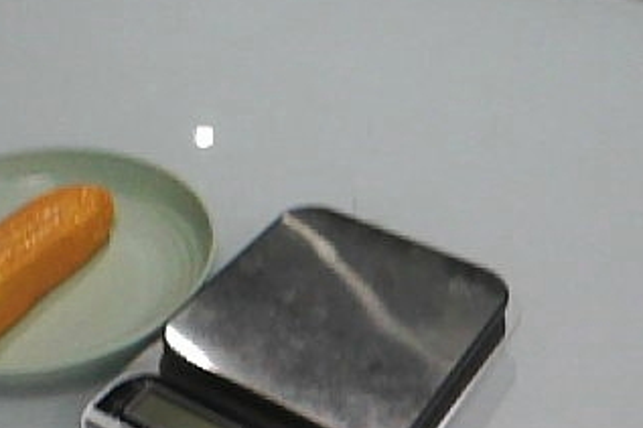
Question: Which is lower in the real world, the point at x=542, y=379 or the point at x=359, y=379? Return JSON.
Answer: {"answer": "point at x=542, y=379"}

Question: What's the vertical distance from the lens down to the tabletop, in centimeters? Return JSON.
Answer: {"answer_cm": 36.3}

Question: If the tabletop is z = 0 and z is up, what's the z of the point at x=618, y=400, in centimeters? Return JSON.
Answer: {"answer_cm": 0.0}

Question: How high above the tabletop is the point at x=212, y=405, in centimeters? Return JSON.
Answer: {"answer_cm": 2.4}

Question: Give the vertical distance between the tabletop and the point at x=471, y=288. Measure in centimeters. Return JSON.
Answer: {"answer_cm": 3.9}

